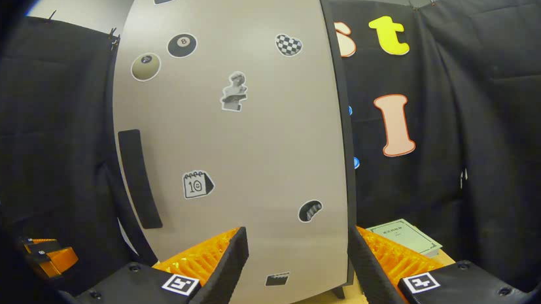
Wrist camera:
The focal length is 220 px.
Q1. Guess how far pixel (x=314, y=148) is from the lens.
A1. About 0.317m.

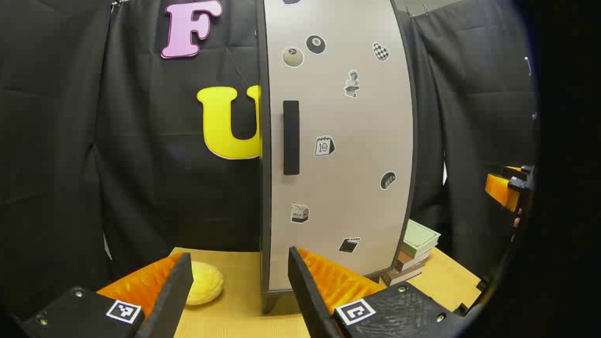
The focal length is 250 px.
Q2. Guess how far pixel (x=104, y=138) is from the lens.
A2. About 0.860m.

